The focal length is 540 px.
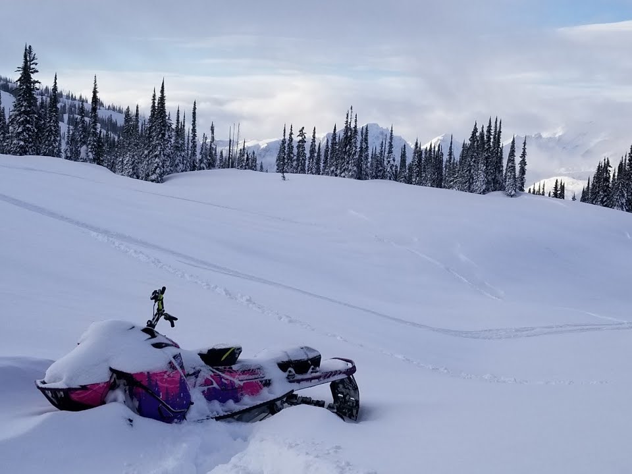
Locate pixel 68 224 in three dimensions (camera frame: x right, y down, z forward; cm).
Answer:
(-700, -34, 1589)

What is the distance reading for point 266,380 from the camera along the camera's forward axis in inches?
261

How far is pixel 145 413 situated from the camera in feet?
17.9

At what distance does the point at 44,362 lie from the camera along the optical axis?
600 centimetres

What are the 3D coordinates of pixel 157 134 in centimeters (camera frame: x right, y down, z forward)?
(-1746, -1128, 6110)

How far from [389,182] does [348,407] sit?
4982 centimetres

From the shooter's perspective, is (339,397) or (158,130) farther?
(158,130)

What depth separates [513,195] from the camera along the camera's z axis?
6446cm

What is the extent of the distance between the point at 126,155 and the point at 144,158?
39.1 ft

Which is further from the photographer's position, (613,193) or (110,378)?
(613,193)

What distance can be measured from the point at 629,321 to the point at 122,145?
71.8 meters

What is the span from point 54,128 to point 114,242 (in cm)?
5351

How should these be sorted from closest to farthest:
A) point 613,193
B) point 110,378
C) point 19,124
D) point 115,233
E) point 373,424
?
point 110,378
point 373,424
point 115,233
point 19,124
point 613,193

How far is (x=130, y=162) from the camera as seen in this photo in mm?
68007

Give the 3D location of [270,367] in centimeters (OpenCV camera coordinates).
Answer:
(-56, 162, 681)

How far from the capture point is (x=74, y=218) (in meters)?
17.3

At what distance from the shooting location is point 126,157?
71.4 meters

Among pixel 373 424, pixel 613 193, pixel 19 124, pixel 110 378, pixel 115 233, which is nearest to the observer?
pixel 110 378

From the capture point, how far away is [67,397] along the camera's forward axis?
5.06 meters

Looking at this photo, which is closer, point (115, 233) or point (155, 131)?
point (115, 233)

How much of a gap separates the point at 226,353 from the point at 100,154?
7165cm

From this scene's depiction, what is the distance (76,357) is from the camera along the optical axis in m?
5.27

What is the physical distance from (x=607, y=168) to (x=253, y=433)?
277 ft
